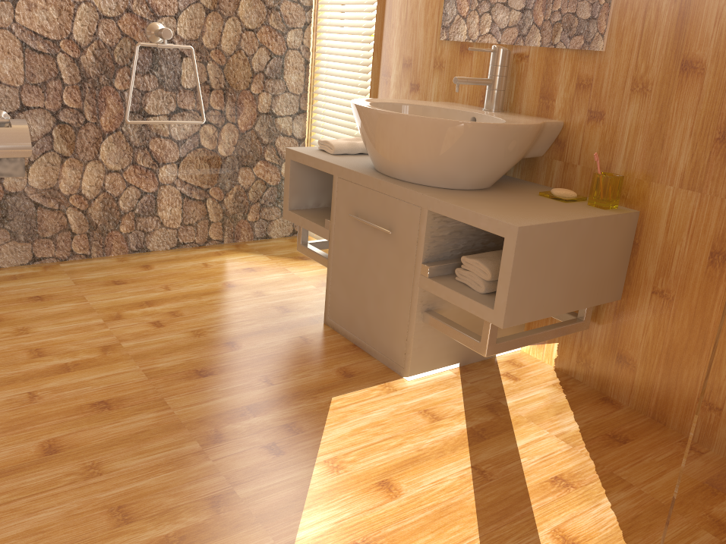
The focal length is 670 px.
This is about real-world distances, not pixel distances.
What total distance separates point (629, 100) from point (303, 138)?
1714 mm

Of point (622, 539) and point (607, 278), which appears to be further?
point (607, 278)

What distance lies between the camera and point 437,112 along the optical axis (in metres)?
2.27

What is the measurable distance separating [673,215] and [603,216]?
19 cm

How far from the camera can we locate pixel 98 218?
2.79 metres

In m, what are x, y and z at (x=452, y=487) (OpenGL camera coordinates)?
(0.21, -0.50, -1.56)

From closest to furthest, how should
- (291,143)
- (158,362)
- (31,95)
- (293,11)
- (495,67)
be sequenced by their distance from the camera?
1. (158,362)
2. (495,67)
3. (31,95)
4. (293,11)
5. (291,143)

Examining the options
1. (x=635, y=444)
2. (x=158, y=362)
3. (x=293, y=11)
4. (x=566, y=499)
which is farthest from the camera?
(x=293, y=11)

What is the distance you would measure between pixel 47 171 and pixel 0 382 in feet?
3.50

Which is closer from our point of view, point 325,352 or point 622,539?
point 622,539

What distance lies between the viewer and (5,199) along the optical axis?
2.56 metres

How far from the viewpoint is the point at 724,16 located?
5.36ft

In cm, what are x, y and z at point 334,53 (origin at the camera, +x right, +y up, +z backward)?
(-13, 97, -300)

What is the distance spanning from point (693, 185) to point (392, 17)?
140 centimetres

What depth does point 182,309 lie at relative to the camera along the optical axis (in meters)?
2.41

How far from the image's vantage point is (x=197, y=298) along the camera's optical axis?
2521 mm

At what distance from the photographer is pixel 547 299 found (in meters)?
1.75

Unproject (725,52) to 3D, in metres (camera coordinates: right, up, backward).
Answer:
(0.88, 0.54, -1.64)

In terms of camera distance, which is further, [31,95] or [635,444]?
[31,95]

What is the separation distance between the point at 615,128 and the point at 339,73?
4.73 feet

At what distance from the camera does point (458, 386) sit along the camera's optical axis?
6.64 ft

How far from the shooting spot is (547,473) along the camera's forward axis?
1637 millimetres

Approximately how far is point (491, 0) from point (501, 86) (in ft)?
1.00
